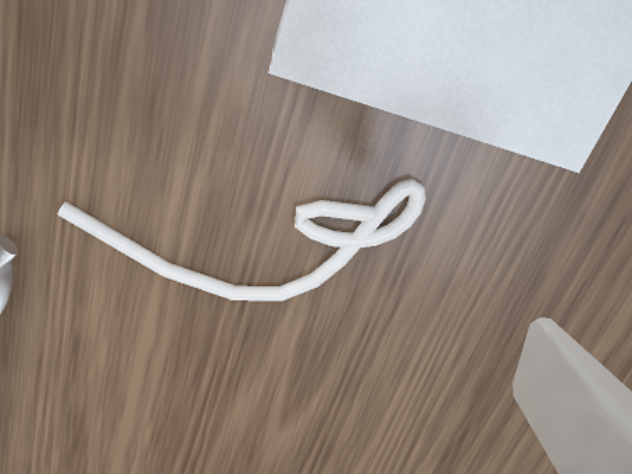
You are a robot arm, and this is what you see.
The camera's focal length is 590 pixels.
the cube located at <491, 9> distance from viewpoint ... 0.102 m.
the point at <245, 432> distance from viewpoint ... 0.216 m.
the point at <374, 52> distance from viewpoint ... 0.104 m.
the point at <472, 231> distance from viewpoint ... 0.186 m.
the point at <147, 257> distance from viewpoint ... 0.180 m.
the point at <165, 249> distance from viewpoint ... 0.184 m.
